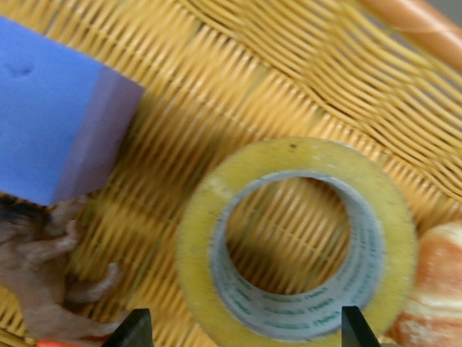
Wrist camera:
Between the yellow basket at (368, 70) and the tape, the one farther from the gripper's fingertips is the yellow basket.
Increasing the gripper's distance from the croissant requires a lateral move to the left.
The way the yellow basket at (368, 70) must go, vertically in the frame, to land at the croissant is down.
